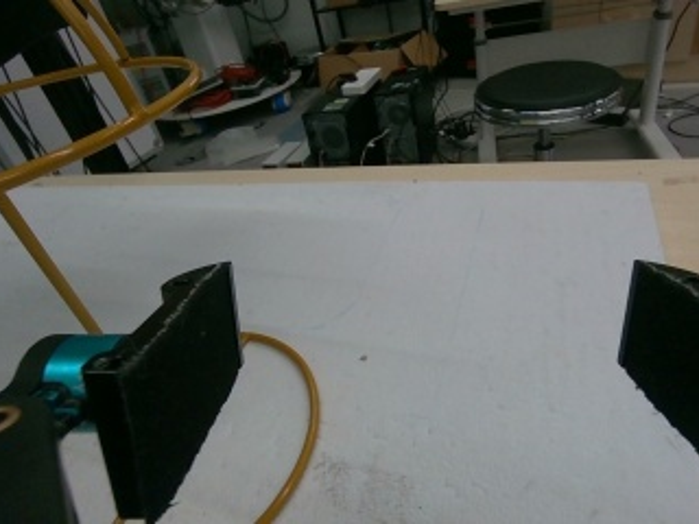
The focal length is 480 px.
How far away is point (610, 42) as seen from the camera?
5.157 feet

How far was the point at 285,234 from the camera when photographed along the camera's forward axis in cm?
41.9

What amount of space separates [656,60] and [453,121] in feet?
2.620

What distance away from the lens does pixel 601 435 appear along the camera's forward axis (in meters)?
0.210

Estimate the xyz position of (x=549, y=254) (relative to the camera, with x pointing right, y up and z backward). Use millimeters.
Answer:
(139, 5, -321)

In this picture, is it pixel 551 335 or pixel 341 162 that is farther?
pixel 341 162

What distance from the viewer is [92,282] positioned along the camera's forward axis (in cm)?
42.6

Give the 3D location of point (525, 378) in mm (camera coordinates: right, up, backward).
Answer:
(93, -62, -245)

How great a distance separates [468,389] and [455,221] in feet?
0.544

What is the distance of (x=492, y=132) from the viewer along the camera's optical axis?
1.859 meters

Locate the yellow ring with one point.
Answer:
(293, 426)

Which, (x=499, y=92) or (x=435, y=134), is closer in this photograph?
(x=499, y=92)

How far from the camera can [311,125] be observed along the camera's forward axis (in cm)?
167.1

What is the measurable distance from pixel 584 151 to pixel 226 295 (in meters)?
1.939

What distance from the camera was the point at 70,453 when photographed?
27.4 centimetres

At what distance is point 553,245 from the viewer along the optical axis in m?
0.328

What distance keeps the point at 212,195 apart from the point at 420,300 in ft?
0.990

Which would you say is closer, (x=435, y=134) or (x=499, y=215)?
(x=499, y=215)
